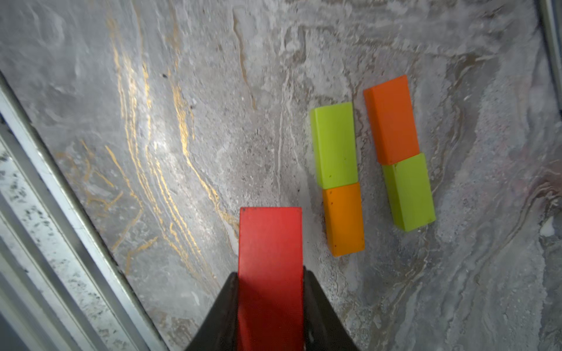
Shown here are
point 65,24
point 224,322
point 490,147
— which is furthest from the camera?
point 490,147

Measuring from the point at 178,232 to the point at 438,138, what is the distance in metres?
0.244

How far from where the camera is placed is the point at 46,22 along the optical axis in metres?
0.130

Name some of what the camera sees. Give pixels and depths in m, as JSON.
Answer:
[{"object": "red block", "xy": [270, 240], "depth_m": 0.079}]

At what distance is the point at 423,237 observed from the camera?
196 mm

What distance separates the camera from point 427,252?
0.653 feet

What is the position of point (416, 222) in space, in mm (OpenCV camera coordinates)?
(128, 42, 174)

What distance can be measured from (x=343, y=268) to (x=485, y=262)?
0.162 meters

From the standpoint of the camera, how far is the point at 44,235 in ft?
0.491

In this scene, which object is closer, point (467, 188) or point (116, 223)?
point (116, 223)

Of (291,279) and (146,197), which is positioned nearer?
(291,279)

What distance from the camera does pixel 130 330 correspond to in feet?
0.558

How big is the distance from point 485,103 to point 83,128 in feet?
1.110

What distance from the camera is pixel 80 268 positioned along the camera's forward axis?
0.157 metres

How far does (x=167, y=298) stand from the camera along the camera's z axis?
171mm

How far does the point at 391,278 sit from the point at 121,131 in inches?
10.67

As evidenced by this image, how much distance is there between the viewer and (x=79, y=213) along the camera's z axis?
0.152m

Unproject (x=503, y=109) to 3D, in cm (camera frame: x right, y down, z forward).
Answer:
(21.8, -5.4, 18.4)
